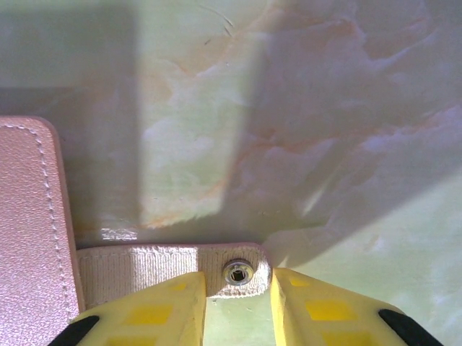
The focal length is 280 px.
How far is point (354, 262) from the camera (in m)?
0.099
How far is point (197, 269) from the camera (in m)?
0.090
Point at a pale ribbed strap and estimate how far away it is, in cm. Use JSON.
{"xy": [144, 271], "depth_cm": 8.9}
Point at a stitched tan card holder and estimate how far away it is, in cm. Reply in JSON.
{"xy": [29, 217], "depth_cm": 7.9}
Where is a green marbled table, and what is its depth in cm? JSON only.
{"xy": [325, 108], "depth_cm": 8.4}
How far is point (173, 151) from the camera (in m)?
0.083
